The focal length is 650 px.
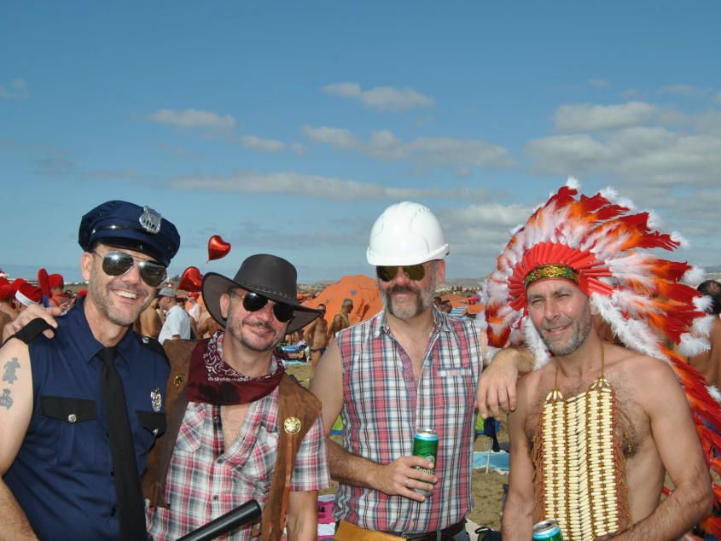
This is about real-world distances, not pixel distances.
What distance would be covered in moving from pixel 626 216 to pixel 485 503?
5342 millimetres

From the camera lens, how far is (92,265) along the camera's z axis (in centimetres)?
276

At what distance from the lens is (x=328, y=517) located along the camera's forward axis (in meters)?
6.62

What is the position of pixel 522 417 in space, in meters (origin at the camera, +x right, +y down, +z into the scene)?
(0.77, 0.70, 3.13)

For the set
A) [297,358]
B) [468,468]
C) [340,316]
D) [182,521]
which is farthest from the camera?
[297,358]

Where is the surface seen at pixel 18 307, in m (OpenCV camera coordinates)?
(-5.88, 0.64, 11.02)

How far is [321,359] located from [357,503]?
30.1 inches

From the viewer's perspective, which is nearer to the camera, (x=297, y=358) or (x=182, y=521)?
(x=182, y=521)

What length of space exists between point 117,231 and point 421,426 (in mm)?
1726

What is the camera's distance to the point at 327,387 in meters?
3.44

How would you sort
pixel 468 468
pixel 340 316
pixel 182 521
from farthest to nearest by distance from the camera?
pixel 340 316, pixel 468 468, pixel 182 521

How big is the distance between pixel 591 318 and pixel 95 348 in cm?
220

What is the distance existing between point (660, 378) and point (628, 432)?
271 mm

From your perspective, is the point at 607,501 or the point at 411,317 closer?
the point at 607,501

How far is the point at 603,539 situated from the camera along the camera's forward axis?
2744 mm

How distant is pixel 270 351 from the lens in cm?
307

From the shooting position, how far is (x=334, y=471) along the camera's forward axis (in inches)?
130

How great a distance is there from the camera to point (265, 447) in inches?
115

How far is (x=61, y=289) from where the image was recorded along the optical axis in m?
13.3

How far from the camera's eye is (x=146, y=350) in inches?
116

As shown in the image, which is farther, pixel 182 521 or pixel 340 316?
pixel 340 316

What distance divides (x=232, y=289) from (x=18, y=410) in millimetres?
1095

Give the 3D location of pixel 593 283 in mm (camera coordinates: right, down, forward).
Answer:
(1077, 62, 3062)
